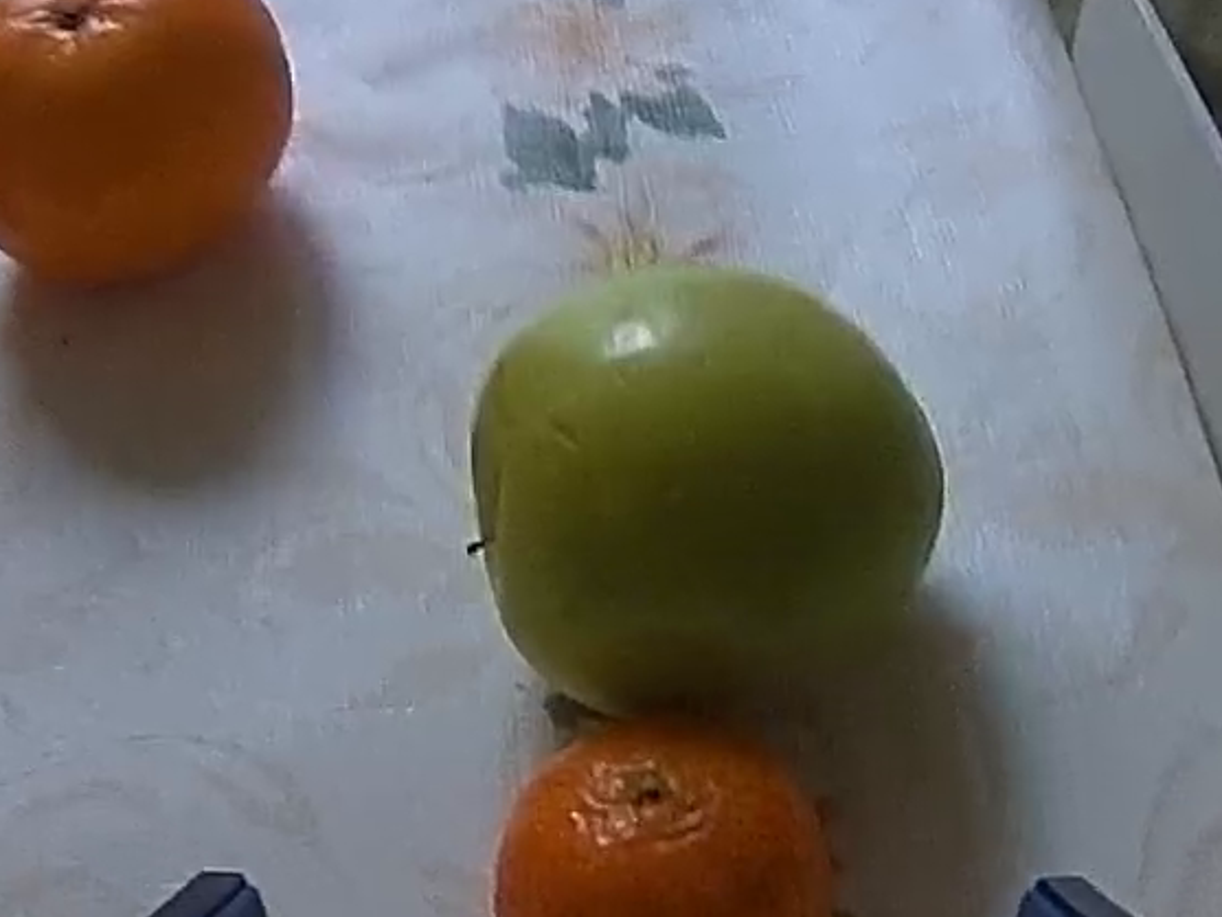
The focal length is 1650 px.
(1) Moving the large orange near [115, 104] horizontally to reach the green apple near [711, 481]: right or left?
Solution: Right
(2) If you start at the green apple near [711, 481] and move toward the large orange near [115, 104] in the picture, do you go down or up?
Solution: Up
(3) Is the green apple near [711, 481] wider than 0.87 inches across? (yes/no)
Solution: Yes
